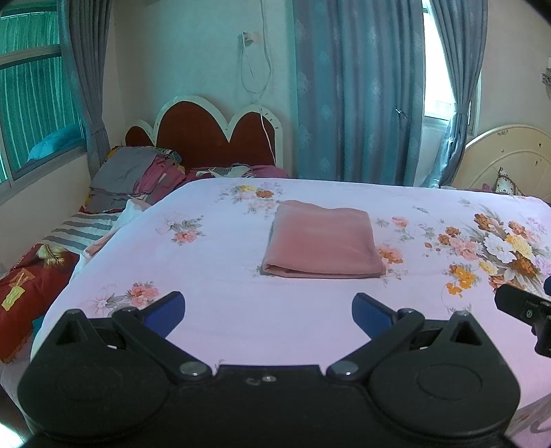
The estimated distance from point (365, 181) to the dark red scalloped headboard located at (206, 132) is 121.6 centimetres.
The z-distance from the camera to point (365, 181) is 169.9 centimetres.
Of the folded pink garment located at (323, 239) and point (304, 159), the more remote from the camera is point (304, 159).
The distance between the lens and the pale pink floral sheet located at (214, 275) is 50.6 centimetres.
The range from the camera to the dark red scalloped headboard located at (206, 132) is 177.9 centimetres.
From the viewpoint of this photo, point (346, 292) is 45.6 centimetres away.
